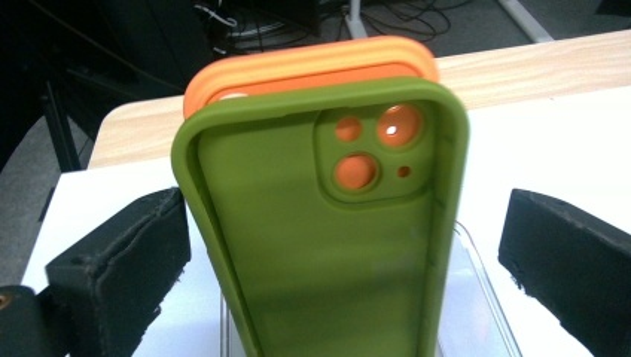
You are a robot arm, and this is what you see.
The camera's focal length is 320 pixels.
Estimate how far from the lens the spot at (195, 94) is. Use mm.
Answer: 91 mm
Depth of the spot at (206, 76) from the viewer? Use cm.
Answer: 9.2 cm
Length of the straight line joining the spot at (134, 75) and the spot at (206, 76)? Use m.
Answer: 1.290 m
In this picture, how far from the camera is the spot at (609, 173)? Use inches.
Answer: 8.8 in
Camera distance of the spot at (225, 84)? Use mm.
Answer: 91 mm
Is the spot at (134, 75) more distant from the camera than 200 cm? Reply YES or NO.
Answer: NO
